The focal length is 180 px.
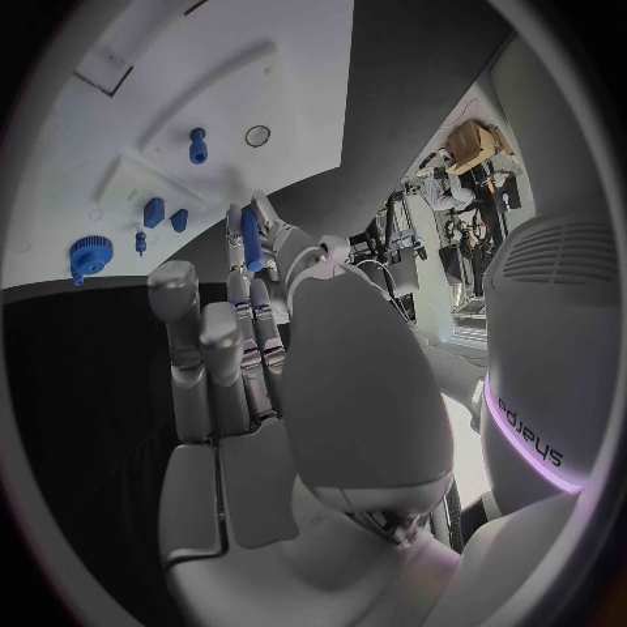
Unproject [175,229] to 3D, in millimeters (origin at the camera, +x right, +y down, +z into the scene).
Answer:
(-153, -77, 156)

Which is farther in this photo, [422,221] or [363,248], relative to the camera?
[422,221]

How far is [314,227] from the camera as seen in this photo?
443mm

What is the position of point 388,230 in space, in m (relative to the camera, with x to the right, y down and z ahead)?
(0.340, -0.289, 0.683)

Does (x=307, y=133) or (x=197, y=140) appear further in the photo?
(x=307, y=133)

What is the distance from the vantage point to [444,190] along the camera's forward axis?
165.2 centimetres

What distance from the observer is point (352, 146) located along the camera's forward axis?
0.591 ft

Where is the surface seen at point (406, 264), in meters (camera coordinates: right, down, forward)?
(0.887, -0.362, 1.442)

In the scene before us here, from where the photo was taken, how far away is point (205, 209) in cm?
18.2

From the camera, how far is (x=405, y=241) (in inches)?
58.51

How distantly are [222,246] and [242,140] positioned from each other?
24.5cm

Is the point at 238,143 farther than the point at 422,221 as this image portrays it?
No

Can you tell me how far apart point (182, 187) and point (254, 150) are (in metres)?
0.08

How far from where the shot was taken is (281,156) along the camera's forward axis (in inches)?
6.11

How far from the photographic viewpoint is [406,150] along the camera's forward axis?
7.83 inches

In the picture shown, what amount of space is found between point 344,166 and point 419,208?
124.53 inches

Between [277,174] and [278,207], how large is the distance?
0.310ft

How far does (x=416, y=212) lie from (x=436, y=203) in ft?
2.62

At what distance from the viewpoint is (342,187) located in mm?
279

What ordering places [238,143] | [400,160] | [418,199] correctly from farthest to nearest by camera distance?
[418,199], [400,160], [238,143]

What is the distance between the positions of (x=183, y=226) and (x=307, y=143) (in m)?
0.15

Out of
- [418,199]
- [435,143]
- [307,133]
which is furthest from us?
[418,199]

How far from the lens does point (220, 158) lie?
12.1 centimetres
